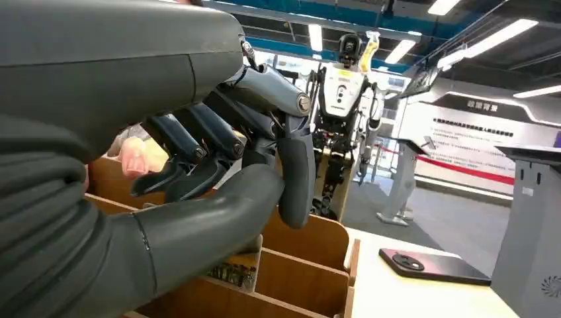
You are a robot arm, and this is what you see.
Work out how much farther the point at x=352, y=88 lies from the camera than the point at x=532, y=262 does. I need it in feet.
2.7 feet

Which is the far one, the point at x=343, y=63 or the point at x=545, y=236?
The point at x=343, y=63

Find how much deeper the point at x=356, y=82 is than the point at x=547, y=217 in this image. I need it in feet.
2.8 feet

what depth is the point at x=378, y=105 at
I need it in feet.
6.5 feet

From the point at x=378, y=105, how far is the point at x=547, y=217, in feet?
3.7 feet

Any idea how far the point at x=532, y=262 is from the point at x=343, y=63, in feet?
4.9 feet

